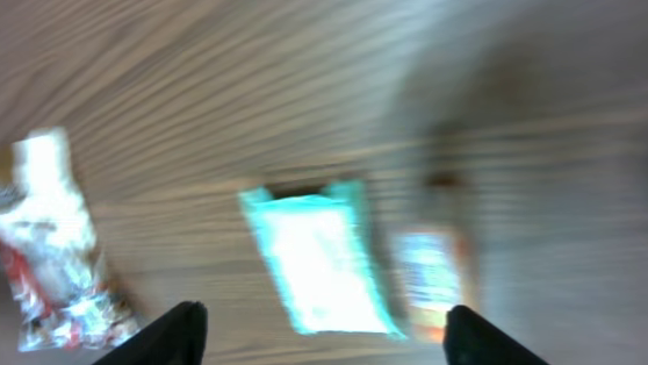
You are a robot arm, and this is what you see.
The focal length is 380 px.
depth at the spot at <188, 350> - 8.8cm.
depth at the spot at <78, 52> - 28.0cm.
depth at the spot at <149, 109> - 27.8cm.
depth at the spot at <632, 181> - 19.1cm.
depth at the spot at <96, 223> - 35.3cm.
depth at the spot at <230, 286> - 32.5cm.
